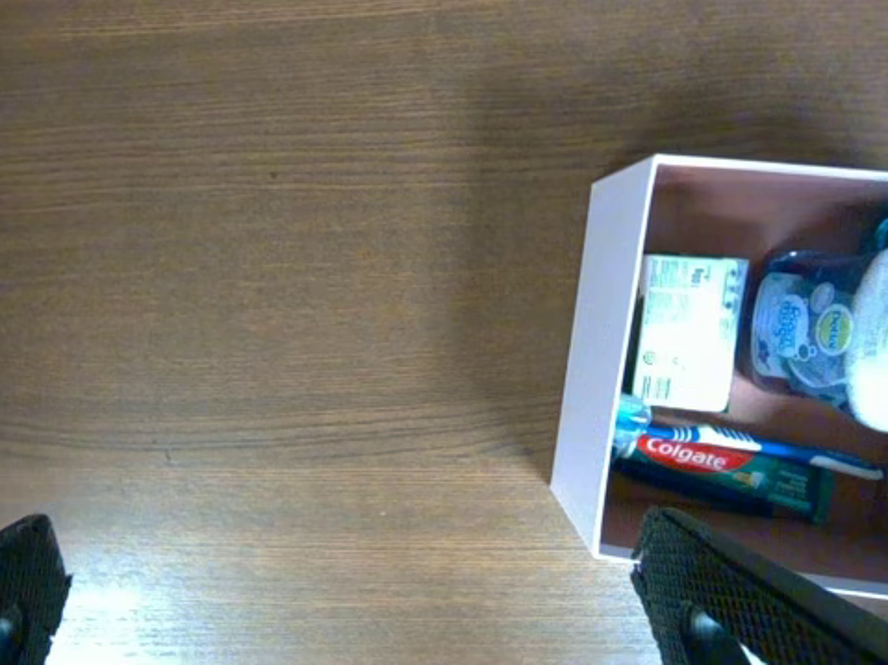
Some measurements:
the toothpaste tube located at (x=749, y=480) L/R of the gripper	Right
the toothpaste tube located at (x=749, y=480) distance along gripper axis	206 mm
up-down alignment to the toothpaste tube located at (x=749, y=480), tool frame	160 mm down
